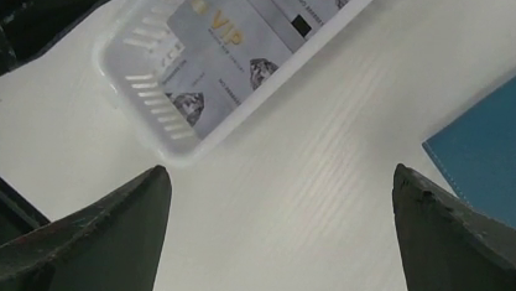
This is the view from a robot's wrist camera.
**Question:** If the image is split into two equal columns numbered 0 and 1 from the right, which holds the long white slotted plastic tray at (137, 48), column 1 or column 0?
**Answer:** column 1

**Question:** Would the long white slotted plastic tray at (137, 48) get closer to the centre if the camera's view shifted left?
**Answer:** yes

